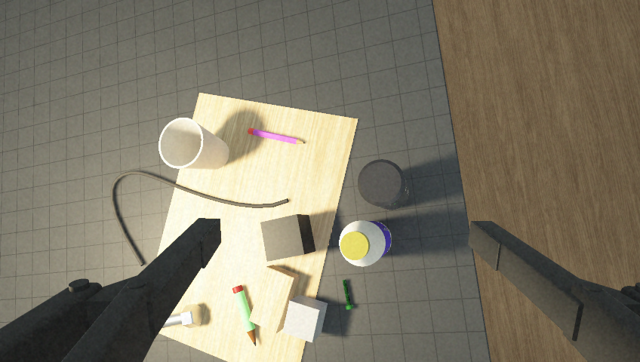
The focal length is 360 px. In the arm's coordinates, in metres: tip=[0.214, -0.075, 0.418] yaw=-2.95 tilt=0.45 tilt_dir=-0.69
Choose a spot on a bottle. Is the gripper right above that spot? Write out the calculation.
Bottle: pixel (363, 243)
Spot straight below the gripper: (399, 225)
Offset right in the image ≈ -0.028 m
Offset up in the image ≈ -0.018 m
Image right, in the arm's axes = (cos(yaw), sin(yaw)) = (cos(-2.95), sin(-2.95)) = (-0.982, -0.190)
Image up, in the arm's axes = (-sin(yaw), cos(yaw)) = (0.190, -0.982)
Move = offset right × image right + offset up × image up = -0.028 × (-0.982, -0.190) + (-0.018) × (0.190, -0.982) = (0.024, 0.023) m
New position = tip + move = (0.214, -0.075) + (0.024, 0.023) = (0.238, -0.052) m
Length of the move = √(0.024² + 0.023²) = 0.033 m
Lined up (within 0.02 m)? 0.033 ≥ 0.02, so no
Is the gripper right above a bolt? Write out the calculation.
Bolt: pixel (347, 296)
Spot straight below the gripper: (399, 225)
Offset right in the image ≈ -0.074 m
Offset up in the image ≈ -0.104 m
Image right, in the arm's axes = (cos(yaw), sin(yaw)) = (cos(-2.95), sin(-2.95)) = (-0.982, -0.190)
Image up, in the arm's axes = (-sin(yaw), cos(yaw)) = (0.190, -0.982)
Move = offset right × image right + offset up × image up = -0.074 × (-0.982, -0.190) + (-0.104) × (0.190, -0.982) = (0.053, 0.116) m
New position = tip + move = (0.214, -0.075) + (0.053, 0.116) = (0.267, 0.041) m
Length of the move = √(0.053² + 0.116²) = 0.128 m
Lined up (within 0.02 m)? 0.128 ≥ 0.02, so no
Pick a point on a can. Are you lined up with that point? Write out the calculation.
Can: pixel (383, 185)
Spot straight below the gripper: (399, 225)
Offset right in the image ≈ -0.009 m
Offset up in the image ≈ 0.044 m
Image right, in the arm's axes = (cos(yaw), sin(yaw)) = (cos(-2.95), sin(-2.95)) = (-0.982, -0.190)
Image up, in the arm's axes = (-sin(yaw), cos(yaw)) = (0.190, -0.982)
Move = offset right × image right + offset up × image up = -0.009 × (-0.982, -0.190) + 0.044 × (0.190, -0.982) = (0.017, -0.041) m
New position = tip + move = (0.214, -0.075) + (0.017, -0.041) = (0.231, -0.116) m
Length of the move = √(0.017² + (-0.041)²) = 0.044 m
Lined up (within 0.02 m)? 0.044 ≥ 0.02, so no
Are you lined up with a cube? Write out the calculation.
Cube: pixel (287, 237)
Spot straight below the gripper: (399, 225)
Offset right in the image ≈ -0.148 m
Offset up in the image ≈ -0.018 m
Image right, in the arm's axes = (cos(yaw), sin(yaw)) = (cos(-2.95), sin(-2.95)) = (-0.982, -0.190)
Image up, in the arm's axes = (-sin(yaw), cos(yaw)) = (0.190, -0.982)
Move = offset right × image right + offset up × image up = -0.148 × (-0.982, -0.190) + (-0.018) × (0.190, -0.982) = (0.142, 0.046) m
New position = tip + move = (0.214, -0.075) + (0.142, 0.046) = (0.356, -0.029) m
Length of the move = √(0.142² + 0.046²) = 0.149 m
Lined up (within 0.02 m)? 0.149 ≥ 0.02, so no
